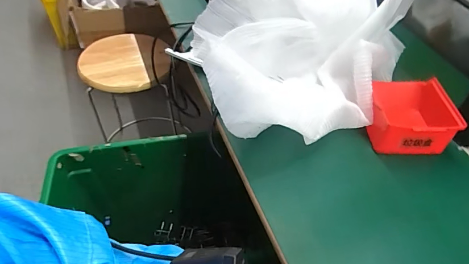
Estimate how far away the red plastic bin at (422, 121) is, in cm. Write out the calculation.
Opposite edges: (366, 126), (466, 126)
Physical span ≈ 15.9 cm
Span in the image = 466 - 366 = 100 px
Focal length ≈ 340 px
Depth = focal length · physical span / span in the image = 340 · 15.9 / 100 = 54.1 cm
